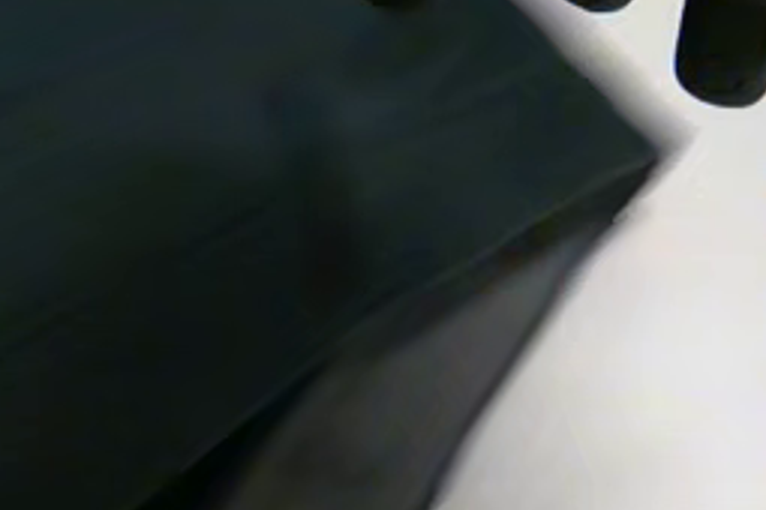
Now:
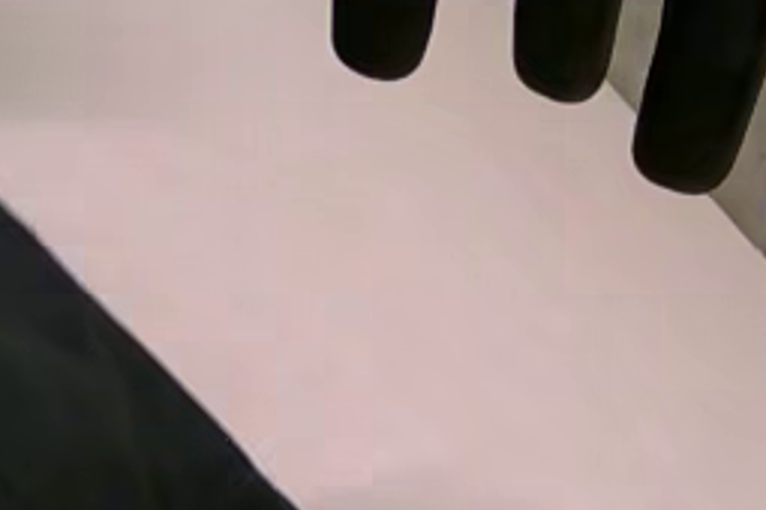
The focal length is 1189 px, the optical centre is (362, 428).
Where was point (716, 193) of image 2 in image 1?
out of view
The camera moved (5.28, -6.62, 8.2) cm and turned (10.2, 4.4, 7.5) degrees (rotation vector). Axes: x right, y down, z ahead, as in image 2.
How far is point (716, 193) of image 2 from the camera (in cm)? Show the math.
Match in image 1: out of view, so can't triangulate
Depth ≈ 68.5 cm
